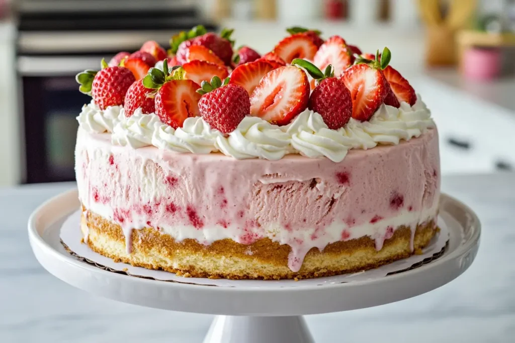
Along its longest axis, how long is the whole strawberry at (328, 95)? Roughly 4.8 centimetres
Along its longest axis, how long is the pink ice cream layer? Roughly 22.8 centimetres
Along its longest axis, how long is the ice cream cake? Roughly 23.2 centimetres
would the whole strawberry at (328, 95) be more than 5 centimetres across No
What depth would a depth sensor at the camera report for the ice cream cake? Roughly 65.7 centimetres
Please compute the straight-line distance between the pink ice cream layer at (261, 193) and the whole strawberry at (328, 95). Roughly 7.4 centimetres
